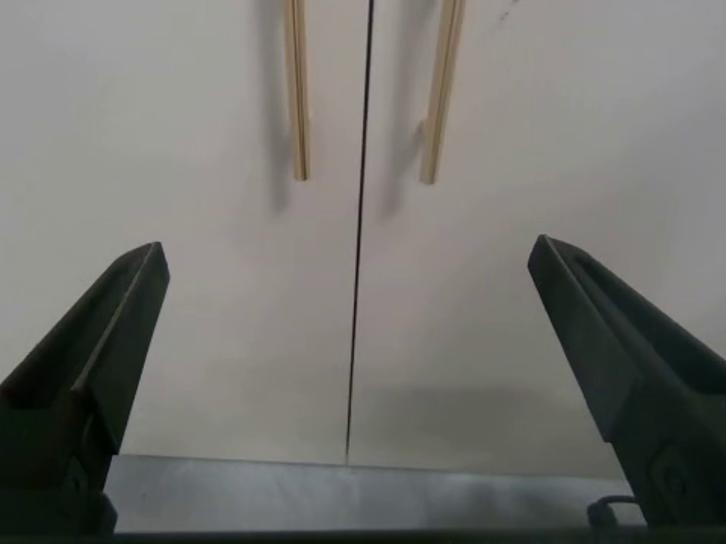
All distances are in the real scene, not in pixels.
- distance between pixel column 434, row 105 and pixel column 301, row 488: 658 mm.
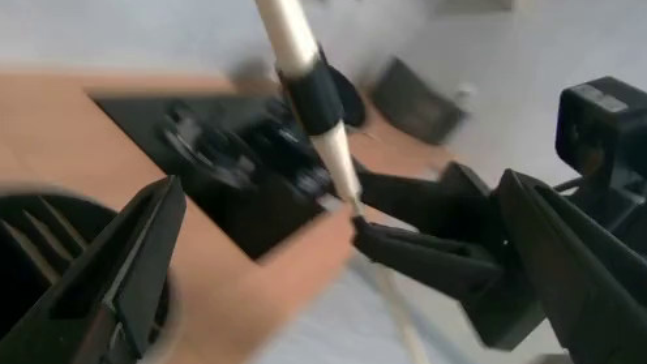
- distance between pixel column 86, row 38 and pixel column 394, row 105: 1325 mm.
